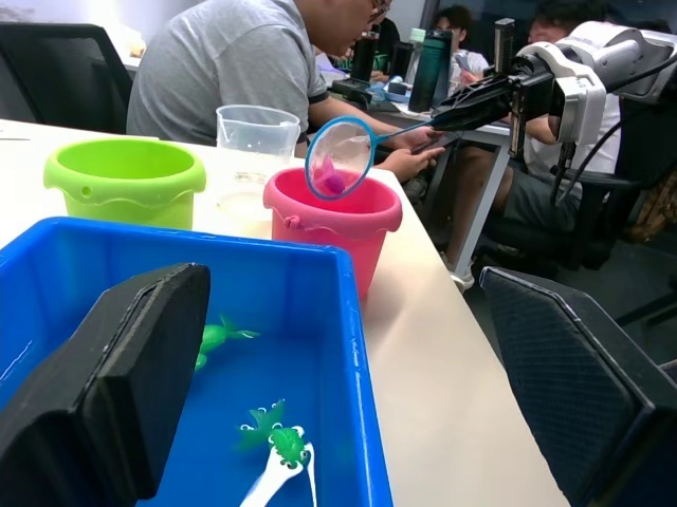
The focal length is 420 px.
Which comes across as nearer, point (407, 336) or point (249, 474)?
point (249, 474)

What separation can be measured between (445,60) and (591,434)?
1.414 metres

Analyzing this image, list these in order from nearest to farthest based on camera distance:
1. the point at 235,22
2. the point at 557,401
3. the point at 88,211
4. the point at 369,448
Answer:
1. the point at 557,401
2. the point at 369,448
3. the point at 88,211
4. the point at 235,22

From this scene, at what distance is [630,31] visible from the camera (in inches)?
13.64

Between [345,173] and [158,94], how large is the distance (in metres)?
0.693

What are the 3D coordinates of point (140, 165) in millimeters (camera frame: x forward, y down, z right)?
(386, -82, -178)

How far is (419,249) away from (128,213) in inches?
12.57

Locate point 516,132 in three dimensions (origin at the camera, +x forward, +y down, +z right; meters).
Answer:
(0.358, -0.106, 0.162)

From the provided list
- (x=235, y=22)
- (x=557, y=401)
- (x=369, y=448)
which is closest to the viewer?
(x=557, y=401)

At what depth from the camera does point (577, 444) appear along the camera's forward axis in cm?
6.4

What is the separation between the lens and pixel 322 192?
367mm

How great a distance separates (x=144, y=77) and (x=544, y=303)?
1008mm

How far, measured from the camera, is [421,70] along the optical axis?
1.320 meters

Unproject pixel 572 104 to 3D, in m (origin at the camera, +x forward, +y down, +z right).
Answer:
(0.320, -0.117, 0.190)

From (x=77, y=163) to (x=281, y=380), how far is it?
24.9 centimetres

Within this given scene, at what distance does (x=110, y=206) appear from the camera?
29.9cm

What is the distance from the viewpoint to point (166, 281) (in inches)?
2.86

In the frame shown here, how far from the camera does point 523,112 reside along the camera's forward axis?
0.344 m

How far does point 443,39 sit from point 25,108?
1114 millimetres

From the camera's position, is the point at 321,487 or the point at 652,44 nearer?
the point at 321,487

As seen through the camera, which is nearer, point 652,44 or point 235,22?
point 652,44

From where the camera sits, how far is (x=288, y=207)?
31.0 cm

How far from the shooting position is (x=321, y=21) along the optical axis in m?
0.948
